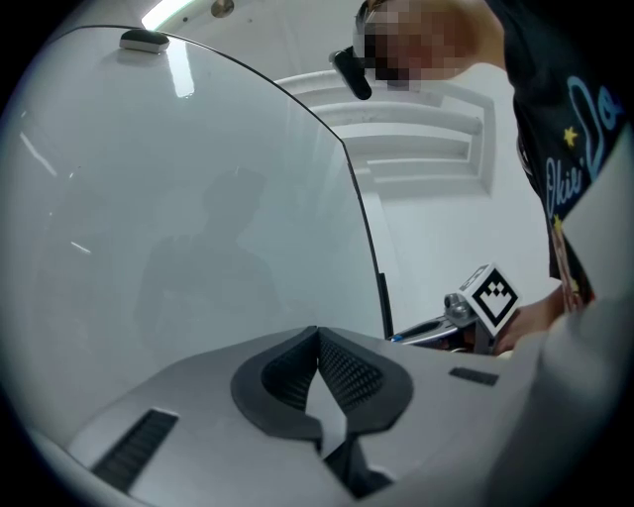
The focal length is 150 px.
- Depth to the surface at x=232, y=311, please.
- 0.123 m
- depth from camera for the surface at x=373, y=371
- 0.055 m
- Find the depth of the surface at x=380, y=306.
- 0.357 m
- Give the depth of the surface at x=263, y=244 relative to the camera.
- 0.169 m
